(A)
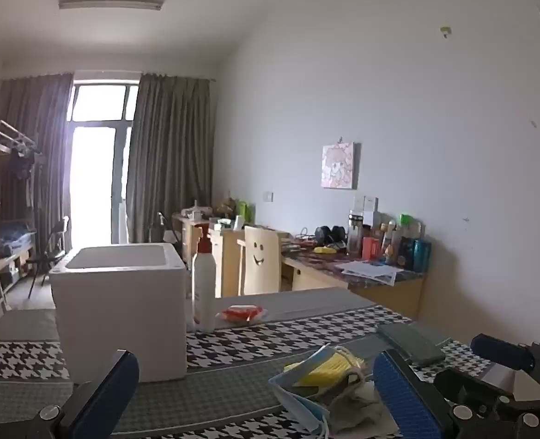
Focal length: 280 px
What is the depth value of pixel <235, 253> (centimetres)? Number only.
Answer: 206.2
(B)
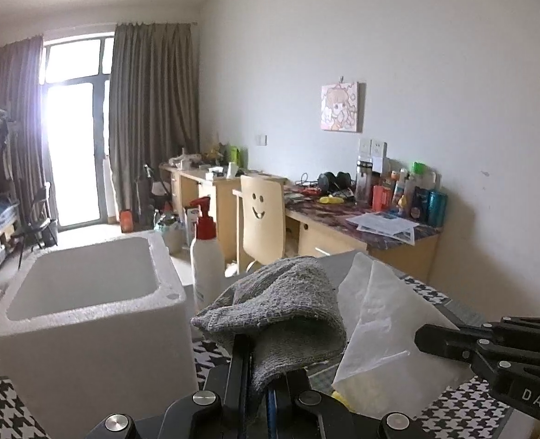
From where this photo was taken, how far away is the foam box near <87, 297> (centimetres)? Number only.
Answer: 28.5
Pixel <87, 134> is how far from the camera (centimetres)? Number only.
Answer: 307.4
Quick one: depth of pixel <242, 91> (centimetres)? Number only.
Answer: 256.9
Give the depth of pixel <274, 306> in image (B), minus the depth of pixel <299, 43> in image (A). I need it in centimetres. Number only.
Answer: -210.8
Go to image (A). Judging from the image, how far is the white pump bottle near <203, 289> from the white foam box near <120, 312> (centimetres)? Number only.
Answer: 20.3
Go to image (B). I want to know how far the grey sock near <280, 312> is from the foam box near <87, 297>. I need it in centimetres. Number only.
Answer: 30.3
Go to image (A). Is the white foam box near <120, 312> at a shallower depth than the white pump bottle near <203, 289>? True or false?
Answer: true
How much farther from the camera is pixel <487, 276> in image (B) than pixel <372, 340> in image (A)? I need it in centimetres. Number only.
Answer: 44.4
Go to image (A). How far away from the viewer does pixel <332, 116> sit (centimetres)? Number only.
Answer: 188.6
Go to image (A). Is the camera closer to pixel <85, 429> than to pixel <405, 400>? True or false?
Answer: true
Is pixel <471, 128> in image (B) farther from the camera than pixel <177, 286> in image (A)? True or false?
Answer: true
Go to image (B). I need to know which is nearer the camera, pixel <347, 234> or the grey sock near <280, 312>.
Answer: grey sock near <280, 312>
